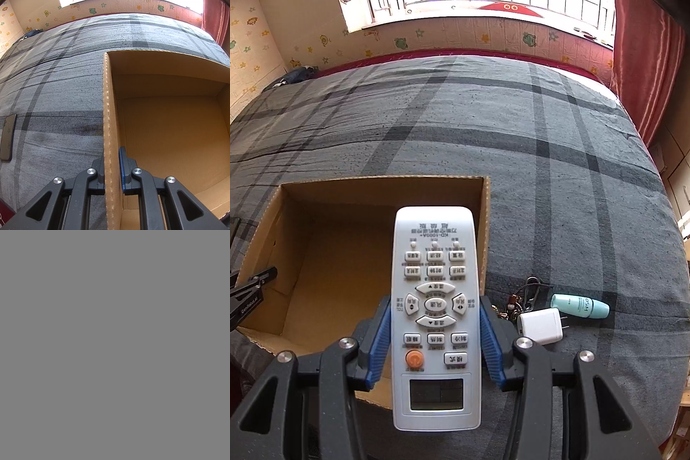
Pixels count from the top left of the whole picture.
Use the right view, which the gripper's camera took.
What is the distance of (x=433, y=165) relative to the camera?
1.245 ft

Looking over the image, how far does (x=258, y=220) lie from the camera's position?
34.6 centimetres

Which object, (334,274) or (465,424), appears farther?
(334,274)

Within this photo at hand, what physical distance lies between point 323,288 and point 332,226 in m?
0.107

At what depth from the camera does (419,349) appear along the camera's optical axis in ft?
0.316

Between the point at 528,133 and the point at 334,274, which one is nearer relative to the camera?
the point at 334,274

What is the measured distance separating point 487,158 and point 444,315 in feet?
1.113

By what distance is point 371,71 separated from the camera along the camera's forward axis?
2.171 ft

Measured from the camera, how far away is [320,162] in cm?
42.1

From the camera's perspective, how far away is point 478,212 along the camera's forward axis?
0.792 feet

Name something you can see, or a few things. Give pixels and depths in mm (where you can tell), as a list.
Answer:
- white remote control (435, 311): 103 mm
- red curtain (649, 71)
- teal bottle (579, 306): 234 mm
- white charger plug (541, 325): 225 mm

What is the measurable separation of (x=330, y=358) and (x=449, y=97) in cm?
61.3

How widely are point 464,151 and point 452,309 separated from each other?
352 millimetres

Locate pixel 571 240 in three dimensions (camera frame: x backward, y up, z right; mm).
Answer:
(-299, -14, 169)

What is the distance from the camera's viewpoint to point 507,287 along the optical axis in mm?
273

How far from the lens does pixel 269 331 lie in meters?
0.206

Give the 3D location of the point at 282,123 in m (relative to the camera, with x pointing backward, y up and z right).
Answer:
(-0.572, 0.446, -0.678)

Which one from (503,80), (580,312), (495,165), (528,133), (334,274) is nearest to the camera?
(580,312)
